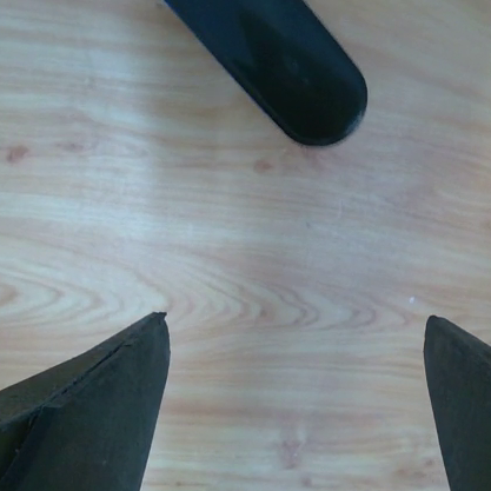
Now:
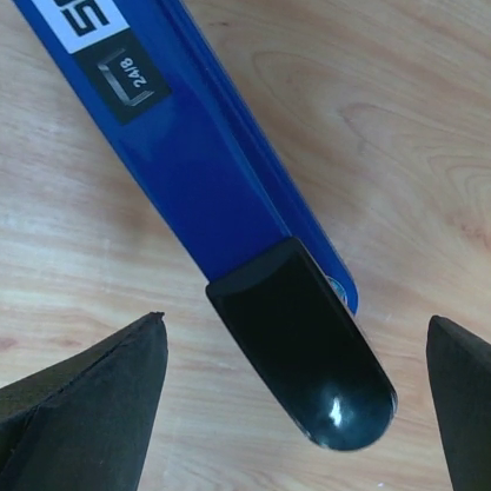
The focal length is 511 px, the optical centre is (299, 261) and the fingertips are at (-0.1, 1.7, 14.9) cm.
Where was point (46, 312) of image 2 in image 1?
[44, 115]
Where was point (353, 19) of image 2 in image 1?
out of view
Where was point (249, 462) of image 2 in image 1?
[269, 274]
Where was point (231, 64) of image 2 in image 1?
out of view
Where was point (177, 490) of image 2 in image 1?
[206, 311]
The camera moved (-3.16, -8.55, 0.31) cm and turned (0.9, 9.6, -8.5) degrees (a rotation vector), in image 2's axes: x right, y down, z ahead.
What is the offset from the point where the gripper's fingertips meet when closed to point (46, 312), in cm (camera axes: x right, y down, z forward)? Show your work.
In image 1: (44, 115)
Lens distortion: small
Corrected for the turn = (44, 115) rotated by (-0.9, -9.6, 8.5) degrees = (-44, 63)
Disparity in y = 63 - 312 = -249 px
Pixels from centre = 63 - 261 = -198 px
Depth = (focal length · move down - pixels from centre · move ahead) / disparity = (511 · (-8.55) - (-198) · 0.31) / (-249) = (-4369.05 - (-61.38)) / (-249) = -4307.67 / (-249) = 17.3 cm
Right of the camera = (x - centre x) · depth / focal length = (46 - 299) · 17.3 / 511 = -8.6 cm
Down from the camera = (y - centre y) · depth / focal length = (312 - 261) · 17.3 / 511 = 1.7 cm
Offset = (right, down, depth) - fingertips = (-8.6, 1.7, 17.3) - (-0.1, 1.7, 14.9) = (-8.5, 0.0, 2.4) cm
Between the fingers? no
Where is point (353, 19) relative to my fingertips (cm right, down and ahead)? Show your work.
In image 1: out of view, so can't triangulate
Depth by eye ≈ 14.4 cm
Right of the camera = (x - centre x) · depth / focal length = (353 - 299) · 14.4 / 511 = 1.5 cm
Down from the camera = (y - centre y) · depth / focal length = (19 - 261) · 14.4 / 511 = -6.8 cm
Offset = (right, down, depth) - fingertips = (1.5, -6.8, 14.4) - (-0.1, 1.7, 14.9) = (1.6, -8.5, -0.5) cm
Between the fingers? no
